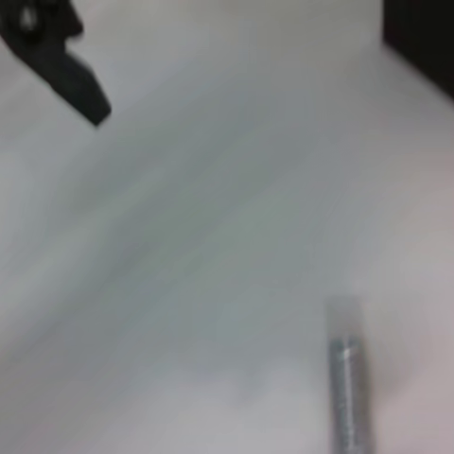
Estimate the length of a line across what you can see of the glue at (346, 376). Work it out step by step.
Physical size ≈ 1.6 cm
Endpoints: (329, 377), (368, 375)
Apparent size = sqrt((368 - 329)^2 + (377 - 375)^2) = 39 px
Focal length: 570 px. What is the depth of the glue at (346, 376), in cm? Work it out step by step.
Distance from the camera = focal length * physical size / apparent size = 570 * 1.6 / 39 = 23.4 cm
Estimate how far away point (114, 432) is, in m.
0.261
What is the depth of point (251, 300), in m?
0.258
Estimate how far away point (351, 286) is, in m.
0.247
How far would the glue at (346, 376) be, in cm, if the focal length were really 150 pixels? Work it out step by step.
Distance from the camera = focal length * physical size / apparent size = 150 * 1.6 / 39 = 6.2 cm
